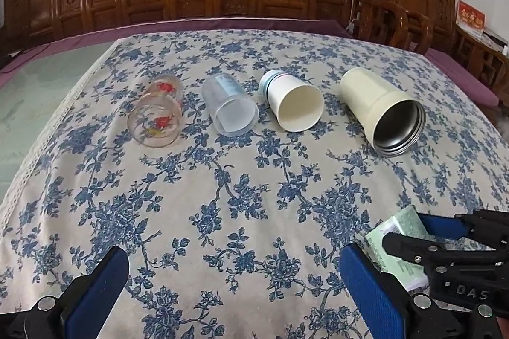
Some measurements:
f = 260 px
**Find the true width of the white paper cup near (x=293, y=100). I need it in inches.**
2.5in or so.

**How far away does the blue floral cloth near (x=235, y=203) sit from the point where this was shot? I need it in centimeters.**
The depth is 27.0cm.

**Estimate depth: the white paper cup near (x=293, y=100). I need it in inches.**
Its depth is about 12.5in.

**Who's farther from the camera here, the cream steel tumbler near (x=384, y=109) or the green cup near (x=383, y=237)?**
The cream steel tumbler sits farther back.

